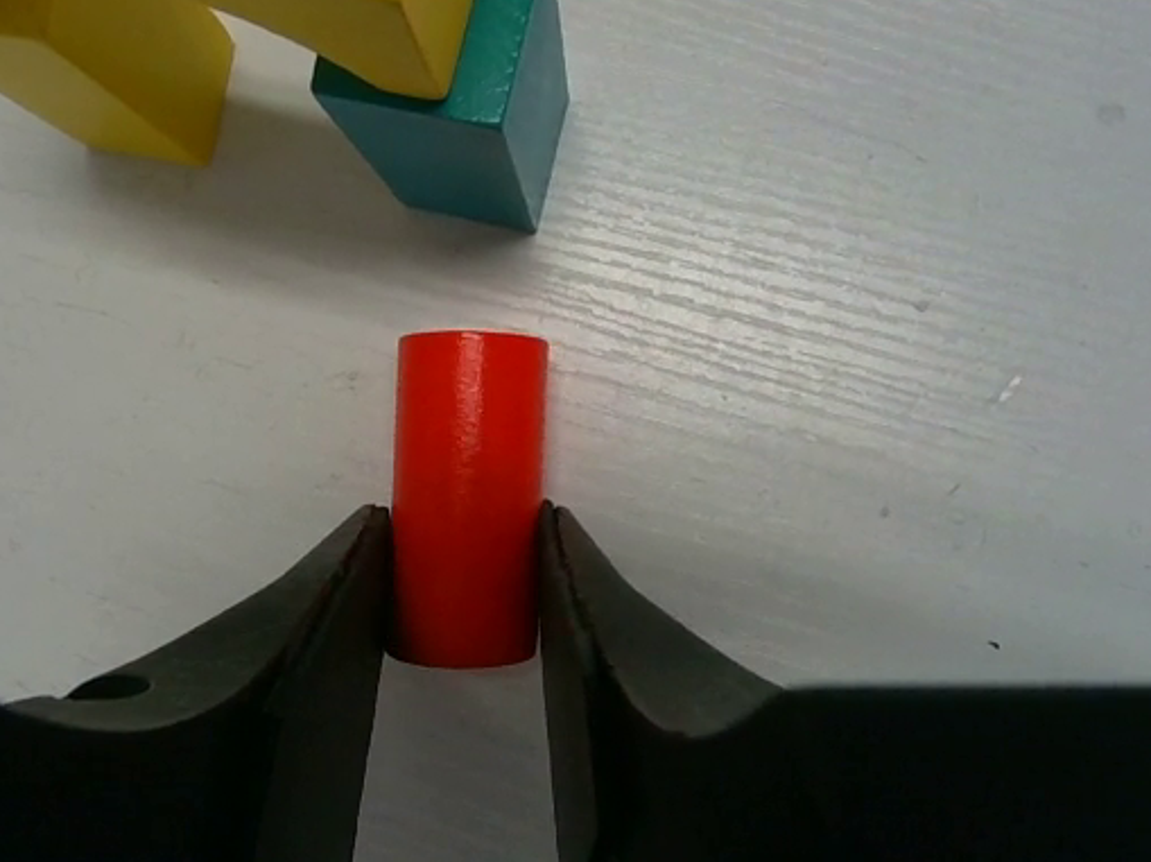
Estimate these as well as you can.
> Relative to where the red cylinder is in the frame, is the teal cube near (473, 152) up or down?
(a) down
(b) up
(b)
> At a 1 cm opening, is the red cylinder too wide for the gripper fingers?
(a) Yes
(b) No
(a)
